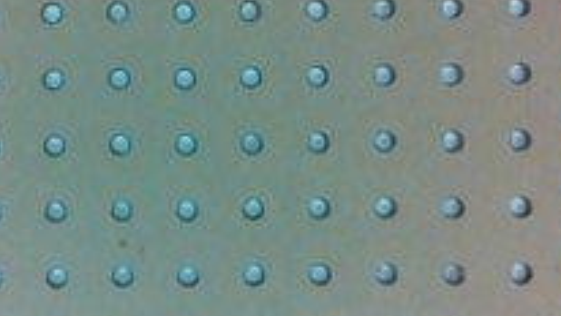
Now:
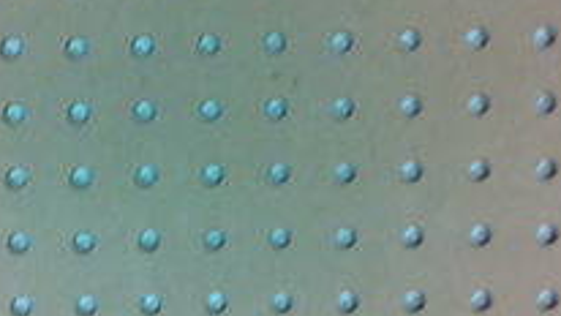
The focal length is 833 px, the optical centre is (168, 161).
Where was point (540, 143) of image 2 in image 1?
[382, 313]
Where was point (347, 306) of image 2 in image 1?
out of view
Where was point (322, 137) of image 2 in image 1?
[168, 306]
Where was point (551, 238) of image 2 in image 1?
out of view
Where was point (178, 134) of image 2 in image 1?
[24, 302]
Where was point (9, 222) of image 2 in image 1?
out of view
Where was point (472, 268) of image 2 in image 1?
out of view
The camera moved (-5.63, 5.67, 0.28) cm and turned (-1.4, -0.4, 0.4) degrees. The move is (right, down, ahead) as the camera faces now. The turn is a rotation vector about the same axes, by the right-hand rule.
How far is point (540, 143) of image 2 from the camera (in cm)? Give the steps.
Match in image 1: (382, 313)
Lens distortion: small
Corrected for the turn = (382, 313) rotated by (1.4, 0.4, -0.4) degrees = (388, 291)
Disparity in x = 388 - 540 = -152 px
Pixels from centre = 388 - 168 = 220 px
Depth = (focal length * move right - pixels from centre * move ahead) / disparity = (833 * (-5.63) - 220 * 0.28) / (-152) = (-4689.79 - 61.6) / (-152) = -4751.39 / (-152) = 31.3 cm
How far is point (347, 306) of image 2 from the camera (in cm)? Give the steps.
Match in image 1: out of view, so can't triangulate
Estimated depth ~ 32.2 cm
